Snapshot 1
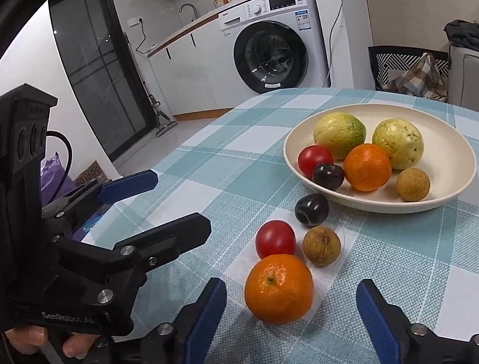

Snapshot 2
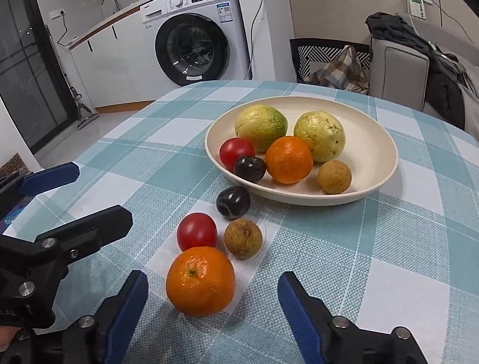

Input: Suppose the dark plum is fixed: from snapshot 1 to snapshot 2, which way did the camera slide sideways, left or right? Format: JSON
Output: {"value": "right"}
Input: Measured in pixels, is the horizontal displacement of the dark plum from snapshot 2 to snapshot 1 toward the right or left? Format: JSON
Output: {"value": "right"}
